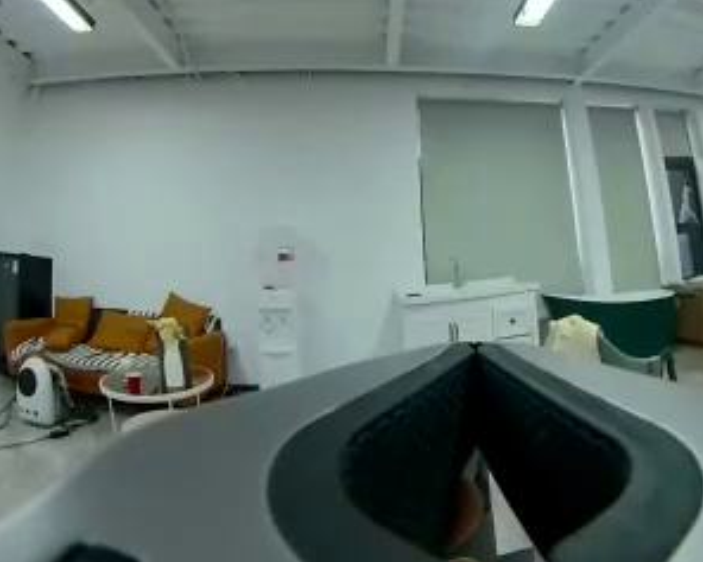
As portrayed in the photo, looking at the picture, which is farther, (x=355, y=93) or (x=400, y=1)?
(x=355, y=93)

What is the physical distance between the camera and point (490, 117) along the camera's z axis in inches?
114.05

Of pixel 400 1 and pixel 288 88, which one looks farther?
pixel 288 88

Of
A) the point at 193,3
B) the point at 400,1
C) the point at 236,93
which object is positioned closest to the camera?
the point at 400,1

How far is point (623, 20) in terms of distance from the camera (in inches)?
67.20

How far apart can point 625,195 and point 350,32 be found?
10.268 feet

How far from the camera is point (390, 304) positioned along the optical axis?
298.6 cm

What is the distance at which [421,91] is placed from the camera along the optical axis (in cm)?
285.5

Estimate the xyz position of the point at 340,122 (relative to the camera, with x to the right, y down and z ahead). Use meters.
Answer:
(-0.146, -1.321, 2.915)

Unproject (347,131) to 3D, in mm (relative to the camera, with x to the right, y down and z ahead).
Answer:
(-79, -1238, 2918)

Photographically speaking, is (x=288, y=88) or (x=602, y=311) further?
(x=288, y=88)

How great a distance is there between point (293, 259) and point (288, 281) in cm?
15.7

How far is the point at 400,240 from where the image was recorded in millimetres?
2958

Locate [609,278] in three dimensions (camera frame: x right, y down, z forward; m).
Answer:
(2.355, 0.116, 2.840)

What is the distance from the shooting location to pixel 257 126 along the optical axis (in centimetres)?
296.7

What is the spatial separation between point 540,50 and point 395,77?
139.5cm

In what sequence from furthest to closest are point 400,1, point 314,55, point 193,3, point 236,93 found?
point 236,93
point 314,55
point 193,3
point 400,1

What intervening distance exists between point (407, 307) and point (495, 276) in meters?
1.031

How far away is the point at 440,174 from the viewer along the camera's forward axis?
9.724 feet

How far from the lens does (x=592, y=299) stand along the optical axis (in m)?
2.288

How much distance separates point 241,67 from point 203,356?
227.0 centimetres

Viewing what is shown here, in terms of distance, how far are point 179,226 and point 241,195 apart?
58.7 centimetres

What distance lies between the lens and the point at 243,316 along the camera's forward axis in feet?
10.119
